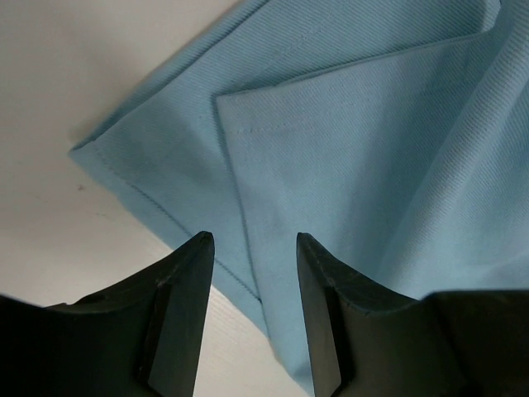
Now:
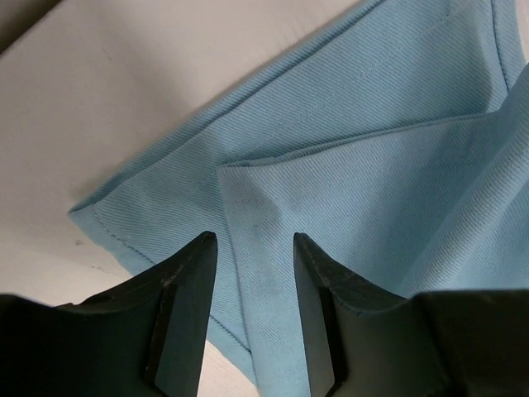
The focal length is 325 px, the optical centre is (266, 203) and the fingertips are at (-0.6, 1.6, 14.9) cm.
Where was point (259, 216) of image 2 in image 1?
[263, 148]
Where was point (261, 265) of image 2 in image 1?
[267, 204]
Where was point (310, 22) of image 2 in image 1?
out of view
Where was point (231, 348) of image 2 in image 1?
[241, 296]
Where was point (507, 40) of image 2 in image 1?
out of view
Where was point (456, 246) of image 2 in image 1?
[455, 168]
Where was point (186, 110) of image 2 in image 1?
[182, 38]
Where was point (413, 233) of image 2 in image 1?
[413, 165]
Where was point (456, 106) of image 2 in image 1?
[451, 27]
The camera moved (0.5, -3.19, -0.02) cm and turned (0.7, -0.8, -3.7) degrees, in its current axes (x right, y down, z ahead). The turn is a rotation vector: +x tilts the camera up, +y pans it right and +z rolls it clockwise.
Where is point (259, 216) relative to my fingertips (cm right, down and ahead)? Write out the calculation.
Match in image 1: (263, 148)
Lens distortion: small
Without the rotation = (263, 148) rotated by (-0.7, 0.8, 3.7) degrees = (271, 152)
Shift in y = 152 - 216 = -64 px
Pixels from centre = 152 - 203 = -51 px
Depth = (focal length · move down - pixels from centre · move ahead) / shift = (325 · (-3.19) - (-51) · (-0.02)) / (-64) = (-1036.75 - 1.02) / (-64) = -1037.77 / (-64) = 16.2 cm
Right of the camera = (x - centre x) · depth / focal length = (259 - 266) · 16.2 / 325 = -0.3 cm
Down from the camera = (y - centre y) · depth / focal length = (216 - 203) · 16.2 / 325 = 0.6 cm
From the fingertips = (right, down, depth) - fingertips = (-0.3, 0.6, 16.2) - (-0.6, 1.6, 14.9) = (0.3, -1.0, 1.3) cm
Would closing now pinch that exact spot? no
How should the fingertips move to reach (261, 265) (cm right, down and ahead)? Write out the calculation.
Match in image 1: (267, 204)
Lens distortion: small
Without the rotation = (267, 204) rotated by (-0.7, 0.8, 3.7) degrees = (271, 208)
Shift in y = 208 - 265 = -57 px
Pixels from centre = 208 - 203 = 5 px
Depth = (focal length · move down - pixels from centre · move ahead) / shift = (325 · (-3.19) - 5 · (-0.02)) / (-57) = (-1036.75 - (-0.1)) / (-57) = -1036.65 / (-57) = 18.2 cm
Right of the camera = (x - centre x) · depth / focal length = (261 - 266) · 18.2 / 325 = -0.3 cm
Down from the camera = (y - centre y) · depth / focal length = (265 - 203) · 18.2 / 325 = 3.5 cm
From the fingertips = (right, down, depth) - fingertips = (-0.3, 3.5, 18.2) - (-0.6, 1.6, 14.9) = (0.3, 1.9, 3.3) cm
Would closing now pinch that exact spot? no
